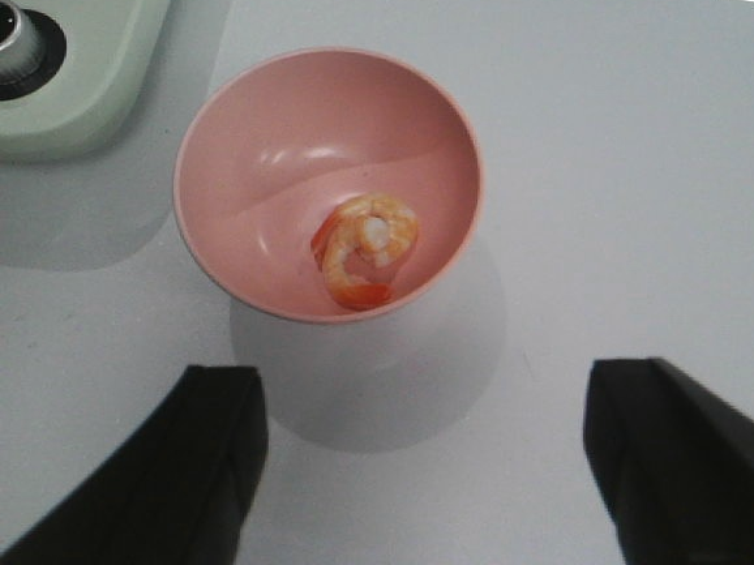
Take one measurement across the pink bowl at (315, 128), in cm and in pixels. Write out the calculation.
Physical size ≈ 13.4 cm
Opposite edges: (174, 185), (482, 185)
Apparent size = 482 − 174 = 308 px
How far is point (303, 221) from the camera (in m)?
0.33
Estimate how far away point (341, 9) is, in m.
0.39
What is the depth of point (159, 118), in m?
0.36
